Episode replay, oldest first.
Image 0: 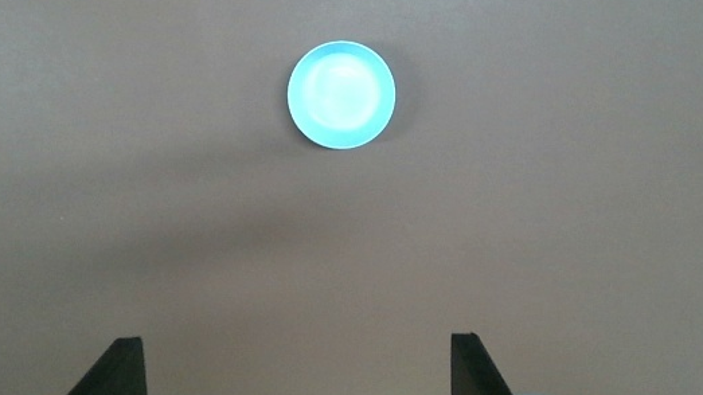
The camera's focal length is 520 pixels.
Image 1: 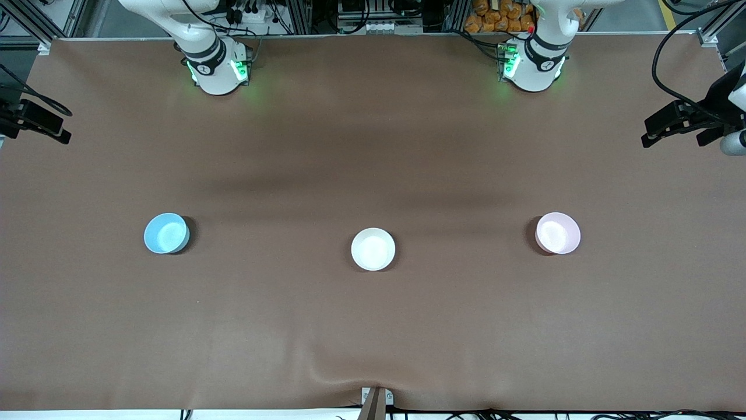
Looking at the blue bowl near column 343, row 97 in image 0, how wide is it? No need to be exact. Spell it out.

Twelve centimetres.

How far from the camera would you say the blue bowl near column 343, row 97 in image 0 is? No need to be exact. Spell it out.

Sixty-one centimetres.

